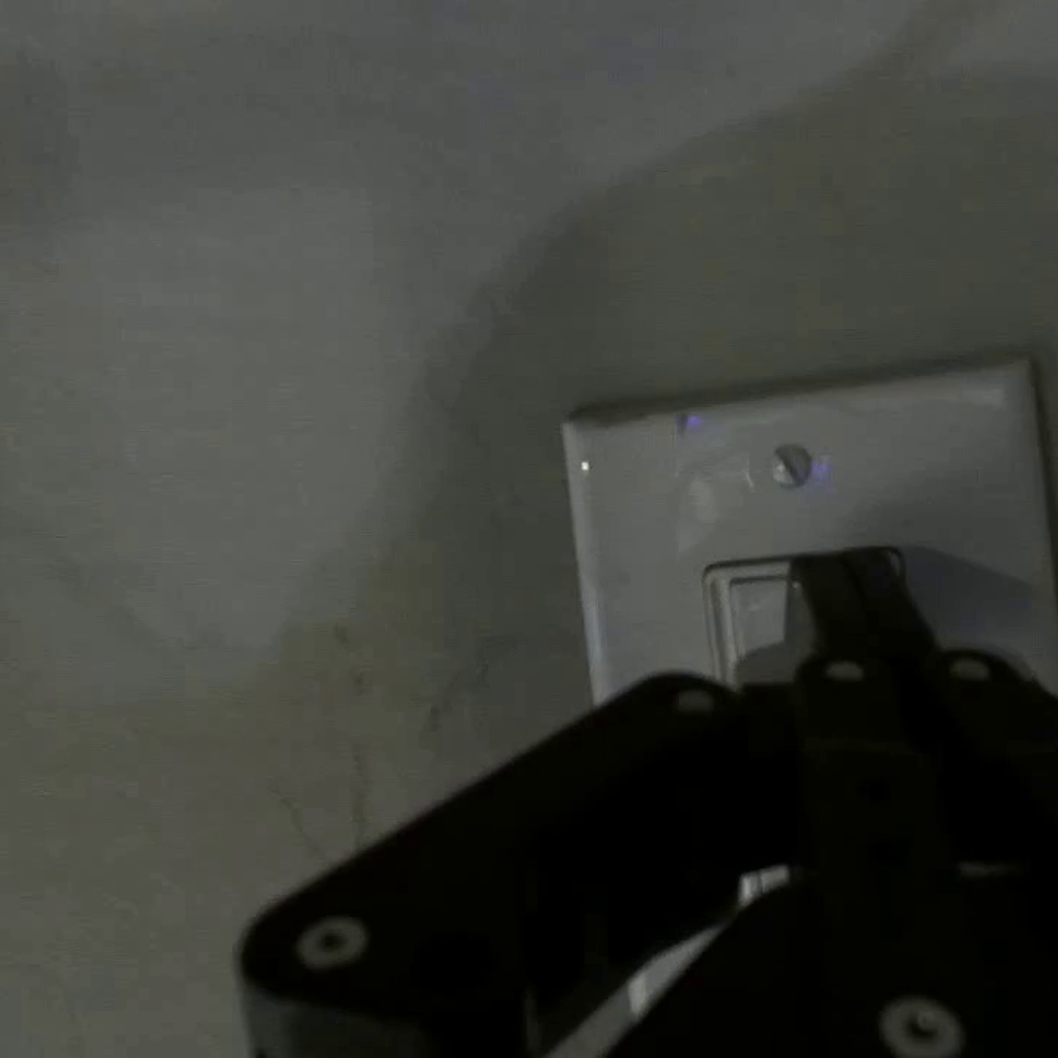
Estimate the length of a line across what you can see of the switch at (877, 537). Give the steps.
Real size: about 8.1 cm
Edges: (577, 565), (1054, 521)
Size in the image = sqrt((1054 - 577)^2 + (565 - 521)^2) = 479 px
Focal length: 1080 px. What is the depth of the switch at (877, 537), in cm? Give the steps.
Depth = focal length * real size / size in the image = 1080 * 8.1 / 479 = 18.3 cm
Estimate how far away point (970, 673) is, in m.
0.130
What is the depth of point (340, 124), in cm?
20.8
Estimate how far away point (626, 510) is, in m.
0.188
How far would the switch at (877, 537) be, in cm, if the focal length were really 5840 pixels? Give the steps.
Depth = focal length * real size / size in the image = 5840 * 8.1 / 479 = 98.8 cm
